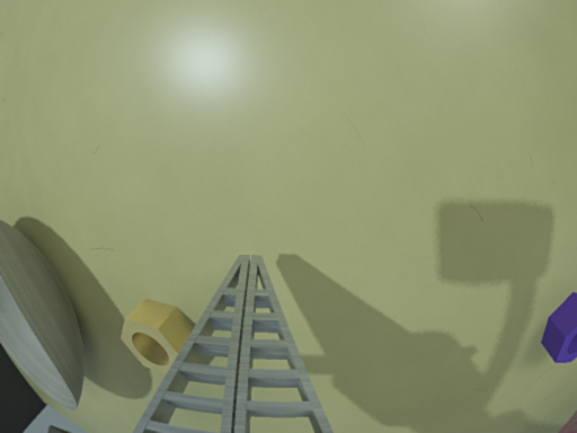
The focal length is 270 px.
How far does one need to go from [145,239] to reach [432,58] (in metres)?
0.15

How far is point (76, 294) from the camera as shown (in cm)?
15.4

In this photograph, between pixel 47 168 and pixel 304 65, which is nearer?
pixel 304 65

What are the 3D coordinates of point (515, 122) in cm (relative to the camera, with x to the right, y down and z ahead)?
(9.2, -3.8, 7.7)

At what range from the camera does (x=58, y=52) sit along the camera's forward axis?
0.10 m

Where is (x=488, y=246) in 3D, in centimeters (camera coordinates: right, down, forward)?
(8.7, 1.3, 9.5)

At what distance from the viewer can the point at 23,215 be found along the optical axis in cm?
14.4

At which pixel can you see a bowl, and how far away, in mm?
(42, 318), 101 mm

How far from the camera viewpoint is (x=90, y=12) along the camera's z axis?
0.292ft

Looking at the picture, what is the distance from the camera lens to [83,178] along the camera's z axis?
0.12m

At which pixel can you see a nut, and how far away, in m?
[161,328], 0.116 m

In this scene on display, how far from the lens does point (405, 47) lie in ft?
0.26

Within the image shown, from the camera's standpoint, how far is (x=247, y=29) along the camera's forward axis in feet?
0.28

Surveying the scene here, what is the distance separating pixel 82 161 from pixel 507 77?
20.7 centimetres

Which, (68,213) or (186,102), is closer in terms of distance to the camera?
(186,102)

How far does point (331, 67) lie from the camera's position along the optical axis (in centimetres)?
8.6

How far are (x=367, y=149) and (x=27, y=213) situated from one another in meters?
0.24

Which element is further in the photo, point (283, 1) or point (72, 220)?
point (72, 220)

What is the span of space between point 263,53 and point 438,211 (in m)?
0.09
